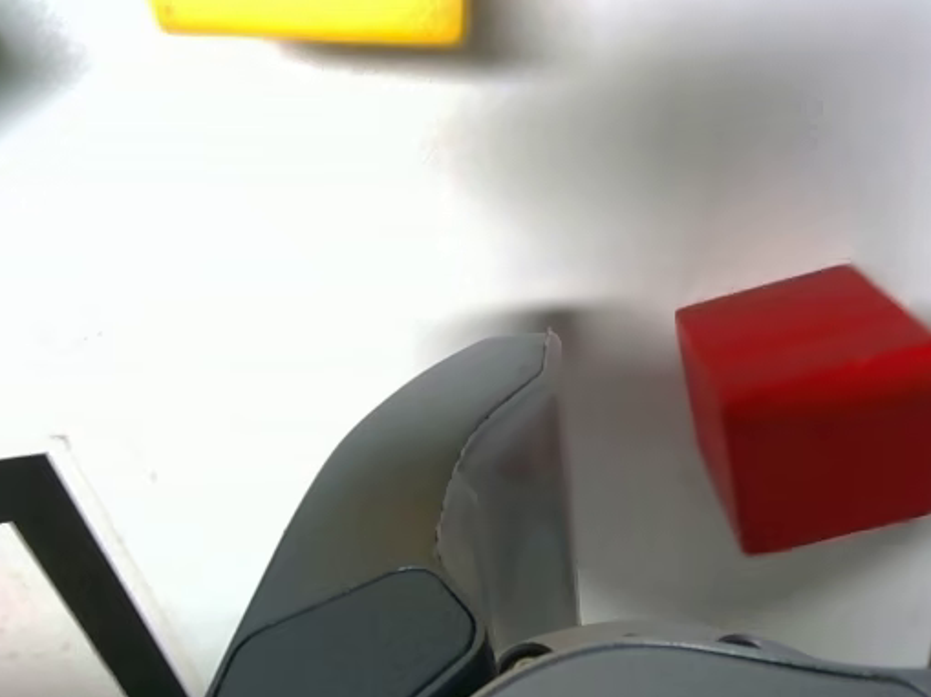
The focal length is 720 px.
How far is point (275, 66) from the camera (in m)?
0.131
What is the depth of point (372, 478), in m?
0.087
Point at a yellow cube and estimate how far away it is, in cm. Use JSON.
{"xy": [328, 4], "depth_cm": 9.3}
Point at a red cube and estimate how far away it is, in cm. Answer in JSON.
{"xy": [811, 374], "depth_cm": 12.8}
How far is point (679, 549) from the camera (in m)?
0.197
